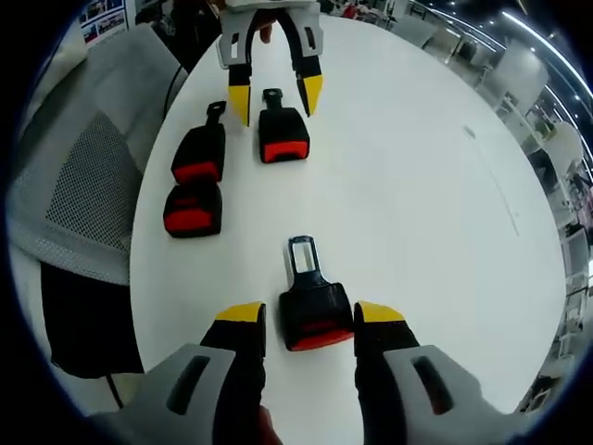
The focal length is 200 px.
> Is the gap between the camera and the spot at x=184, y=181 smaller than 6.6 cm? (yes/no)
No
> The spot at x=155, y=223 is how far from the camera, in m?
Estimated at 0.156 m.
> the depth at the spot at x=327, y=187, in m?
Roughly 0.192 m.
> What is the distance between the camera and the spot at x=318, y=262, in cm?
That's 15.5 cm.
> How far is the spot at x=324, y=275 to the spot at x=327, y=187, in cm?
That's roughly 8.7 cm.
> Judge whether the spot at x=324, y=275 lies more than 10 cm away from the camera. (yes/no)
Yes
